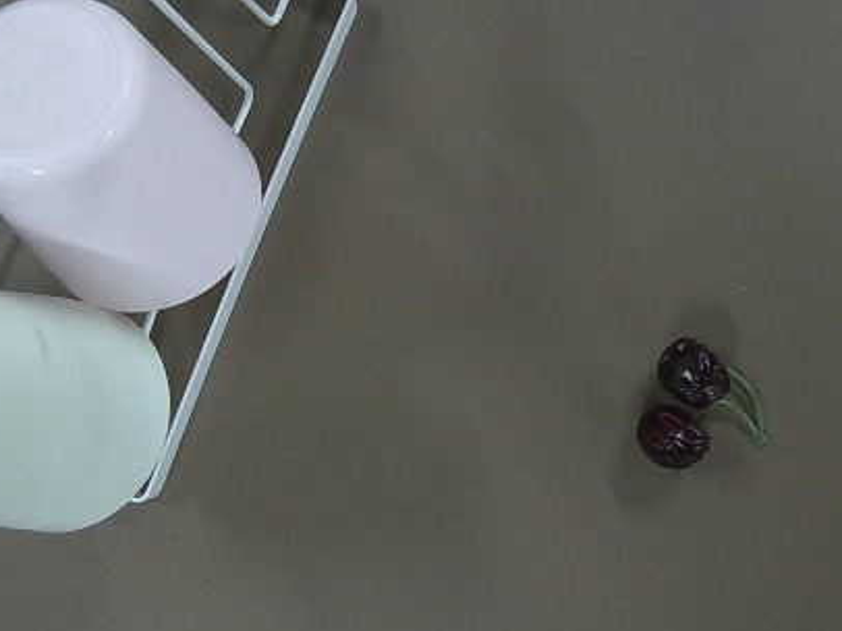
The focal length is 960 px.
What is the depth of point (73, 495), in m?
0.277
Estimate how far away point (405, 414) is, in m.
0.389
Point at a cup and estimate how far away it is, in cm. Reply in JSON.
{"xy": [75, 127], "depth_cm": 24.3}
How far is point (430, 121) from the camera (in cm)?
40.6
